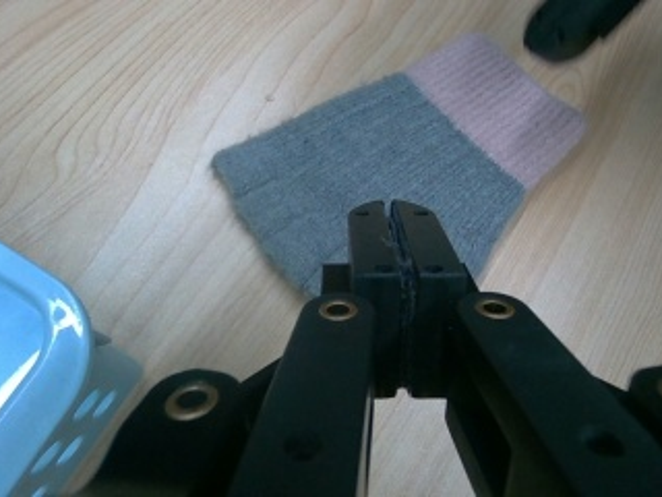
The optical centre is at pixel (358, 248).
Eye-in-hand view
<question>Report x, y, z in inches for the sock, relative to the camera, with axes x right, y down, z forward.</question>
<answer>1.7, -2.1, 8.7</answer>
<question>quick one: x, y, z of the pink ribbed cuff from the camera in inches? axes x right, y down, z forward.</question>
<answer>3.3, -2.5, 9.1</answer>
